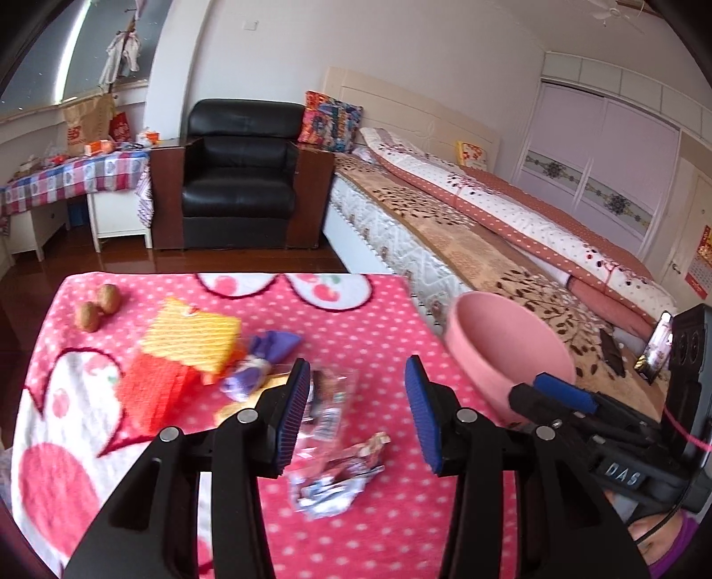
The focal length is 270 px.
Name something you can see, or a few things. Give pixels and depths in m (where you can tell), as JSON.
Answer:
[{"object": "clear plastic bag", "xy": [329, 401]}, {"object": "purple wrapper", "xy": [263, 356], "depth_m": 0.225}]

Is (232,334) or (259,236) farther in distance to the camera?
(259,236)

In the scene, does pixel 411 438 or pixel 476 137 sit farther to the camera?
pixel 476 137

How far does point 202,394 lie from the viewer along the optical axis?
20.3 centimetres

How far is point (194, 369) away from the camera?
18.1cm

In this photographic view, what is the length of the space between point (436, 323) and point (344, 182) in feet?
2.69

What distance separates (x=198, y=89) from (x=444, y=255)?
6.085 feet

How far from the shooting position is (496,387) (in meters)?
0.26

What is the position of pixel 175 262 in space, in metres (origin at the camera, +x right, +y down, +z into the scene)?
(-0.893, -0.157, 1.114)

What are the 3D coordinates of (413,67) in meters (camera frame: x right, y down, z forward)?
(0.426, -1.743, 1.535)

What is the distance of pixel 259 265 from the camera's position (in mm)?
1251

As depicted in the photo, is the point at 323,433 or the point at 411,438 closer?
the point at 323,433

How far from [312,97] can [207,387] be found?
1.74 m

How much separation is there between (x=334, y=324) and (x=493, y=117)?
279.4 cm

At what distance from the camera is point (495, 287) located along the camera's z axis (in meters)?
0.53

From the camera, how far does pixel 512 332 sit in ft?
1.40

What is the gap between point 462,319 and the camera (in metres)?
0.41

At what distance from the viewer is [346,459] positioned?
172 mm
